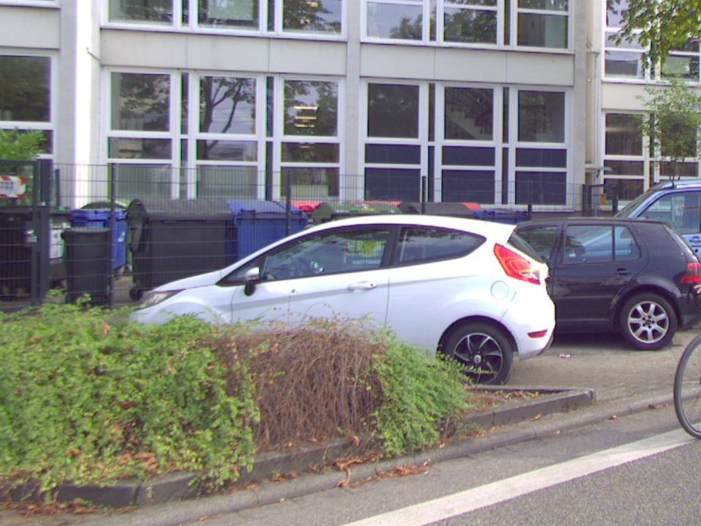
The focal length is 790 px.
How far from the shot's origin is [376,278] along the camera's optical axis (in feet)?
22.1

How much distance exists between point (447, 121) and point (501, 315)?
16.9 m

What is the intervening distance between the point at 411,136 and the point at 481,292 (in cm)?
1214

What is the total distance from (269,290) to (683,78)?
1961 cm

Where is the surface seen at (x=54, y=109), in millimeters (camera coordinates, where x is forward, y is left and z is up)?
(16157, 5544, 2846)

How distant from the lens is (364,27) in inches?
709

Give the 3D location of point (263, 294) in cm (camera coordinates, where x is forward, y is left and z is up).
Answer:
(696, 70, -25)

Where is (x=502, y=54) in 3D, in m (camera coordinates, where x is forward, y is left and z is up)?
(18.15, -3.58, 4.73)

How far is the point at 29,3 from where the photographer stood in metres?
15.9

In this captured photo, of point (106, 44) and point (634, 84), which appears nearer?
point (106, 44)

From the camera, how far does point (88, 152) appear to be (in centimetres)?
1711

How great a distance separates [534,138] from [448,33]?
18.5 feet

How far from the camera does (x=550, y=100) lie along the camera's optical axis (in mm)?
20360

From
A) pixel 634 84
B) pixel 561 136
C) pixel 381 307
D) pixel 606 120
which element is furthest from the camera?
pixel 606 120

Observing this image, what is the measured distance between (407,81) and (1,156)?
8.79m

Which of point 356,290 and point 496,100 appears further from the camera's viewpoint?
point 496,100

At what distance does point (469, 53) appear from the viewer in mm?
18111

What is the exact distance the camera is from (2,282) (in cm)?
1244

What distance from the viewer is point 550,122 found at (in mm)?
20411

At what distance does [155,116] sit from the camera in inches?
899

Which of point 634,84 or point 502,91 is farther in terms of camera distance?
point 634,84

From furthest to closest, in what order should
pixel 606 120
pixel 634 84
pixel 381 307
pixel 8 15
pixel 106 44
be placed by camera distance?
pixel 606 120
pixel 634 84
pixel 106 44
pixel 8 15
pixel 381 307

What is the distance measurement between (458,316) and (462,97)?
17.0m
